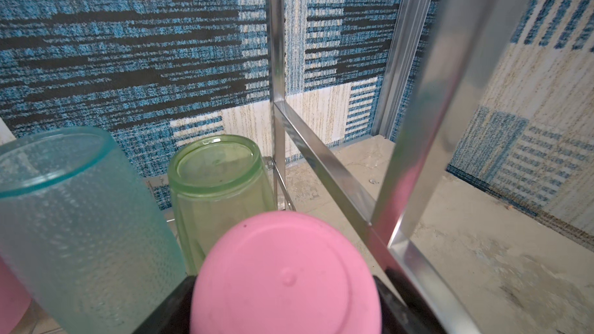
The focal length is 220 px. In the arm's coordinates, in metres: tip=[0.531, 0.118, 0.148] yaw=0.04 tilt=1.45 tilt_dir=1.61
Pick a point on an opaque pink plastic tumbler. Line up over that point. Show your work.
Opaque pink plastic tumbler: pixel (286, 297)
Where the gripper would land: (279, 293)
Error right in the picture ~ 0.002 m
Error up in the picture ~ -0.015 m
Picture right, in the arm's axes = (cos(yaw), sin(yaw)) = (cos(0.04), sin(0.04)) = (0.999, 0.040)
Picture up, in the arm's axes = (-sin(yaw), cos(yaw)) = (-0.040, 0.999)
Move = error right * picture right + error up * picture up = 0.002 * (0.999, 0.040) + (-0.015) * (-0.040, 0.999) = (0.003, -0.015) m
Target = tip + move = (0.531, 0.118) + (0.003, -0.015) = (0.534, 0.103) m
Distance to move = sqrt(0.003**2 + (-0.015)**2) = 0.015 m
Lined up before moving (within 0.02 m)? 0.015 < 0.02, so yes
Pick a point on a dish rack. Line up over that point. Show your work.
Dish rack: pixel (484, 3)
Where the gripper would land: (279, 293)
Error right in the picture ~ 0.045 m
Error up in the picture ~ 0.004 m
Picture right, in the arm's axes = (cos(yaw), sin(yaw)) = (cos(0.04), sin(0.04)) = (0.999, 0.040)
Picture up, in the arm's axes = (-sin(yaw), cos(yaw)) = (-0.040, 0.999)
Move = error right * picture right + error up * picture up = 0.045 * (0.999, 0.040) + 0.004 * (-0.040, 0.999) = (0.045, 0.006) m
Target = tip + move = (0.531, 0.118) + (0.045, 0.006) = (0.576, 0.124) m
Distance to move = sqrt(0.045**2 + 0.006**2) = 0.045 m
Lined up before moving (within 0.02 m)? 0.045 >= 0.02, so no
